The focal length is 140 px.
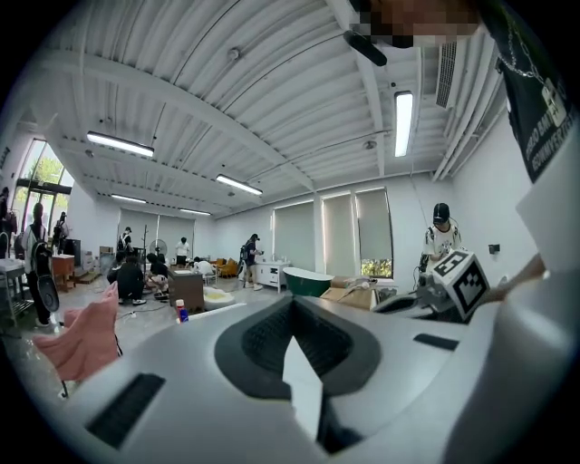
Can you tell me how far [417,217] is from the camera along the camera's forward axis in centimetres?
233.0

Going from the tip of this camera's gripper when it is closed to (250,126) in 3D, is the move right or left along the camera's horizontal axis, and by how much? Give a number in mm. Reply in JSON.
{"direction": "left", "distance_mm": 594}

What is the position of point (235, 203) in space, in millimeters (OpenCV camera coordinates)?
(-2127, -1100, 4977)

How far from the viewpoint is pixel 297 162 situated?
8.767 ft

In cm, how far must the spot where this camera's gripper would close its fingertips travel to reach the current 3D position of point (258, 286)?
423.1

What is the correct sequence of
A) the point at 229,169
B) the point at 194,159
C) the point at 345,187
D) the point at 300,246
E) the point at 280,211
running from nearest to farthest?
the point at 194,159 < the point at 229,169 < the point at 345,187 < the point at 300,246 < the point at 280,211

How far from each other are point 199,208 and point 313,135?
4.700 m

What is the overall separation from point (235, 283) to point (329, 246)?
3.279 m

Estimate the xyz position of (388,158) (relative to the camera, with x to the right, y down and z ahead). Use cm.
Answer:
(196.6, -149.1, 220.7)

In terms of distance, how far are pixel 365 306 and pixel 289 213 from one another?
11.039 feet

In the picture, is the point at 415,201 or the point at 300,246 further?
the point at 300,246

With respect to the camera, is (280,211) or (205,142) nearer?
(205,142)

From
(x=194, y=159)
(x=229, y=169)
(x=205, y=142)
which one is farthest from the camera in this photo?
(x=229, y=169)

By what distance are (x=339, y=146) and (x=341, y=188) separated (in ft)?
4.862

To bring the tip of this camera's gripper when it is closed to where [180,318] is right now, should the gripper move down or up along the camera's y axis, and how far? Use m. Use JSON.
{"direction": "down", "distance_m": 0.608}

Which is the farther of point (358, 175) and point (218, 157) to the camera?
point (358, 175)

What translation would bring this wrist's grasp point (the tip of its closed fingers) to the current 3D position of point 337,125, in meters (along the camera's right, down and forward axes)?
(0.677, -1.611, 1.529)

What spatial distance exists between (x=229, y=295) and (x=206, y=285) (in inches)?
65.12

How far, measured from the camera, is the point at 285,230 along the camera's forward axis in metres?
4.340

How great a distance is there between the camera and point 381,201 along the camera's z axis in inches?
114.47

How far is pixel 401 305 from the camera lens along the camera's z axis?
6.87 inches

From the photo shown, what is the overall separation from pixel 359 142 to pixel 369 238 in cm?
214.4

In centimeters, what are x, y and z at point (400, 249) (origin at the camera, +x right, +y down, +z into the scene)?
(241.1, 39.0, 252.8)

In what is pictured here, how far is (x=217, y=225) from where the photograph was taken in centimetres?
605.4

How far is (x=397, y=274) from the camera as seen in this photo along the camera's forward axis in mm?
2512

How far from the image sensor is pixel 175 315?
1693 millimetres

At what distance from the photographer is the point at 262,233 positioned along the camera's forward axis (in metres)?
4.802
